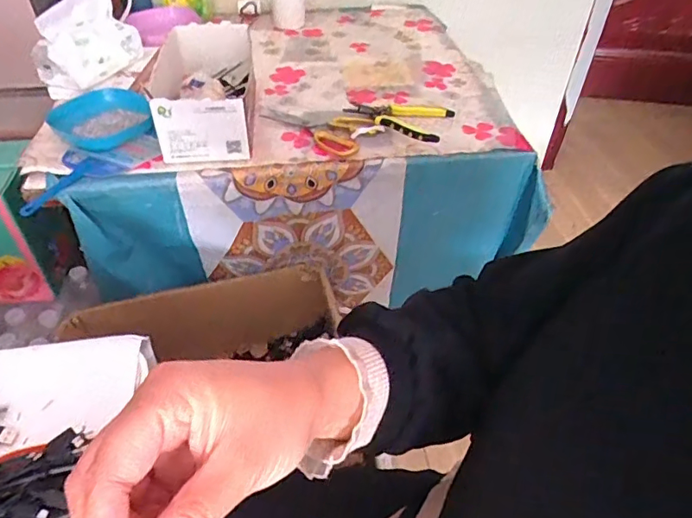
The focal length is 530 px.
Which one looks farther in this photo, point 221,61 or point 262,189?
point 221,61

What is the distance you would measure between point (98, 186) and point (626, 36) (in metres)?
1.770

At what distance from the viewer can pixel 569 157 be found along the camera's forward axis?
1.546m

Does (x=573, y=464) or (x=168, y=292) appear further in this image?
(x=168, y=292)

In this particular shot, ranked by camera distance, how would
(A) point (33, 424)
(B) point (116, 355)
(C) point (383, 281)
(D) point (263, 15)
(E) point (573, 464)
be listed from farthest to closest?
1. (D) point (263, 15)
2. (C) point (383, 281)
3. (B) point (116, 355)
4. (A) point (33, 424)
5. (E) point (573, 464)

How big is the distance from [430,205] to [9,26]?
0.674 meters

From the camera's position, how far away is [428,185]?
0.793 metres

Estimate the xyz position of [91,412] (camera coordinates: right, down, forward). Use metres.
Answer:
(-0.235, 0.141, 0.482)

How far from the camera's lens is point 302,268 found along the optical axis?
85.2 centimetres

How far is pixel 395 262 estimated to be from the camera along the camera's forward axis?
0.907m

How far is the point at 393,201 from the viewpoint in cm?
80.4

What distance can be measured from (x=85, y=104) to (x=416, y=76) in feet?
1.791

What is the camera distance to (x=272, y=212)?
773mm

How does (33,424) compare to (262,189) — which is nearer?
(33,424)

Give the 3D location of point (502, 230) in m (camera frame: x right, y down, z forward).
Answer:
(0.254, -0.047, 0.858)

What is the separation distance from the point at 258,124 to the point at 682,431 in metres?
0.686

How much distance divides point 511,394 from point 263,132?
23.42 inches

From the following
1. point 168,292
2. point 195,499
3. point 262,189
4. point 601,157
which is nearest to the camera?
point 195,499

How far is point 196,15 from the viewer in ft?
3.314

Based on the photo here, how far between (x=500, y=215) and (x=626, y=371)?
58.1 centimetres

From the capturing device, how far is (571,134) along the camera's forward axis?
5.152 ft

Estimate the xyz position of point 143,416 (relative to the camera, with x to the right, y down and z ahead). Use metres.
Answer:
(-0.081, 0.063, 0.210)

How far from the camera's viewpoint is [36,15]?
77.8 cm
